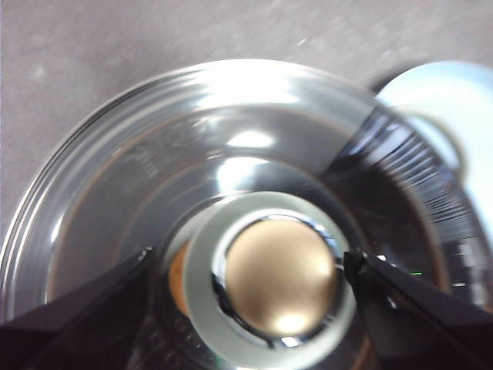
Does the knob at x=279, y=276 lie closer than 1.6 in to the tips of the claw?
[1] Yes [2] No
1
